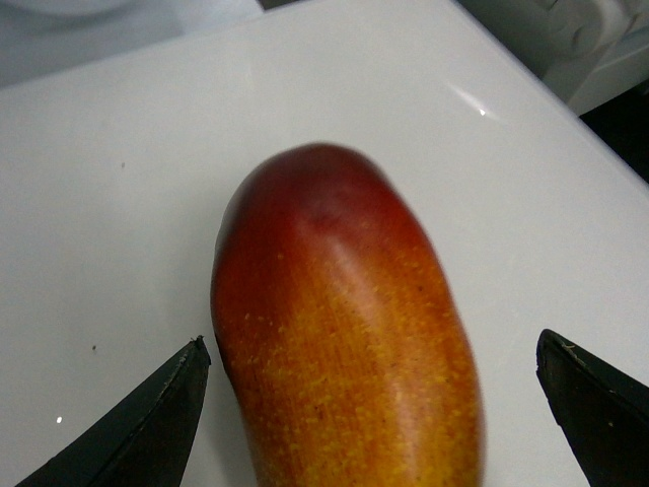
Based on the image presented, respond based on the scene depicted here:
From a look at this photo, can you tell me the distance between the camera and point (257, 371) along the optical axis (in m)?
0.085

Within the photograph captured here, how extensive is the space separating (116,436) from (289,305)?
38 mm

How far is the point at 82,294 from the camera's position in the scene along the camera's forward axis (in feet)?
0.493

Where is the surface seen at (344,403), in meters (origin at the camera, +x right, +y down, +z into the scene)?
(0.002, 0.028, 0.077)

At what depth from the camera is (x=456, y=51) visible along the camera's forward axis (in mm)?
220

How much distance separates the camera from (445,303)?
0.297 feet

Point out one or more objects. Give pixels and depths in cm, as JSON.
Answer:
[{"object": "scale", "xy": [112, 194], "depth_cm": 16.7}, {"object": "mango", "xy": [346, 336], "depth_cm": 8.0}]

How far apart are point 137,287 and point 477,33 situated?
218 millimetres

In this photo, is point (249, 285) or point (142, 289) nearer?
point (249, 285)

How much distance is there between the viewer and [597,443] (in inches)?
3.15

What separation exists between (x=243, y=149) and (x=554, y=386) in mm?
147

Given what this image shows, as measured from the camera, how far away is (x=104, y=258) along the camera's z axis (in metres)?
0.156

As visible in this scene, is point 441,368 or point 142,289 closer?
point 441,368

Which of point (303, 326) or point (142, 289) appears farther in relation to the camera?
point (142, 289)

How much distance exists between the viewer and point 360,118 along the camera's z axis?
196mm

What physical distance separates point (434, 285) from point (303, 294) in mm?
30

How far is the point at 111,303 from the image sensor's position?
0.149 metres

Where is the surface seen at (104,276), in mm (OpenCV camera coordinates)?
(-86, 9, 153)
